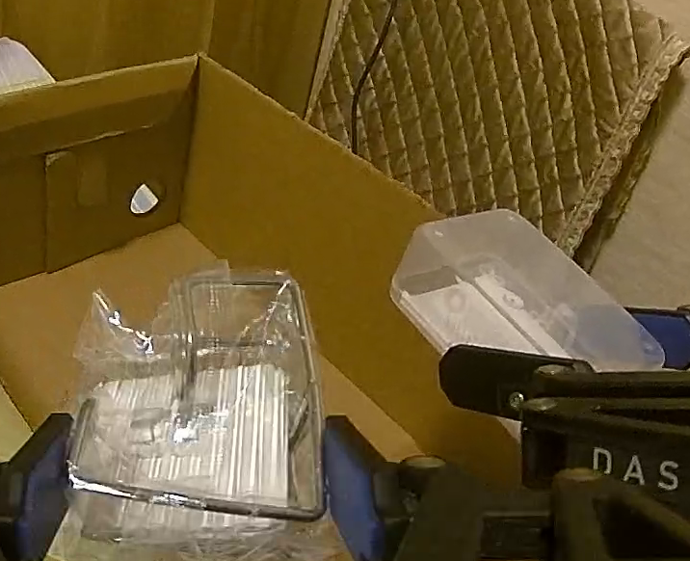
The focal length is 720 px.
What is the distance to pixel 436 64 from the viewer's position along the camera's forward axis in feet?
2.644

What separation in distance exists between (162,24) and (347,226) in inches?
21.83

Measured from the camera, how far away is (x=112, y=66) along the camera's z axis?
792 mm

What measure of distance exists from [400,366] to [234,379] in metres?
0.248

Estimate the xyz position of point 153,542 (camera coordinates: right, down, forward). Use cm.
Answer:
(-3.6, 5.2, 13.1)

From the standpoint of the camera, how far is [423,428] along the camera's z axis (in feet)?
1.288

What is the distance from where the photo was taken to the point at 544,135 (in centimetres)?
72.4

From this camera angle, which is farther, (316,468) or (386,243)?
(386,243)

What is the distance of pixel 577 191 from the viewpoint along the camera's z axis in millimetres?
704

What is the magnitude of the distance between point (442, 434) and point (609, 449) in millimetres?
243

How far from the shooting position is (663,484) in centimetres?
13.2

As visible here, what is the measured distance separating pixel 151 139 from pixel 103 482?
12.68 inches

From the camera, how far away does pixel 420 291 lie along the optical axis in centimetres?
24.2

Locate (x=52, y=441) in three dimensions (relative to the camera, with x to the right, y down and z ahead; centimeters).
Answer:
(-5.4, 3.1, 12.4)

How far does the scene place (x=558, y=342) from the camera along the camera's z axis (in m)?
0.216

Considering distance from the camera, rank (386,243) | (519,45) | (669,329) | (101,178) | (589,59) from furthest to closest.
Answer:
(519,45) → (589,59) → (101,178) → (386,243) → (669,329)

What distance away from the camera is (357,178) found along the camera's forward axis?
1.203 feet

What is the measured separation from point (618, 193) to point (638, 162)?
4.1 centimetres

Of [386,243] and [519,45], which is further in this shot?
[519,45]

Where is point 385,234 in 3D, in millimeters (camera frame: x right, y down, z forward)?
(21, -23, 366)

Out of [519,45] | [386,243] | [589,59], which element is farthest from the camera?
[519,45]

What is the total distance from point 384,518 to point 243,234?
0.356 meters

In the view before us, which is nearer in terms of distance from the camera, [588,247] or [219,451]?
[219,451]
